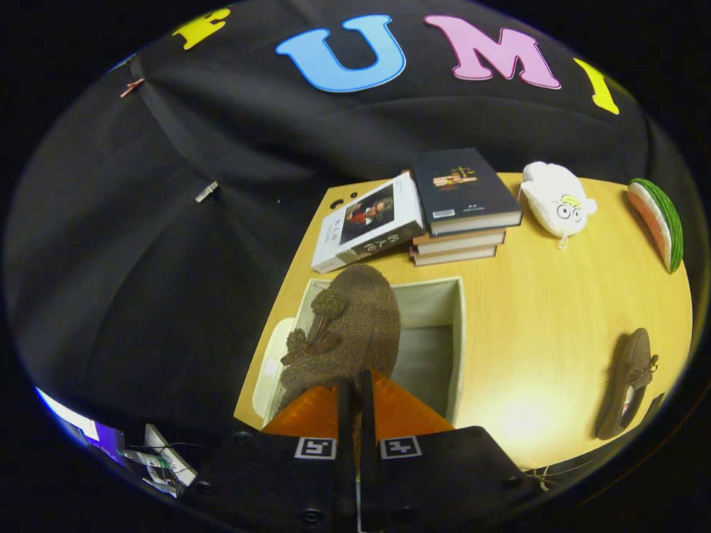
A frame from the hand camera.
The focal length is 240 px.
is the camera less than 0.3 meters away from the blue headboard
not found

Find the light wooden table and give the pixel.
(544, 326)

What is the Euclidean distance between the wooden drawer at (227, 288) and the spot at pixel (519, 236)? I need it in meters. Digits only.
no wooden drawer in this image

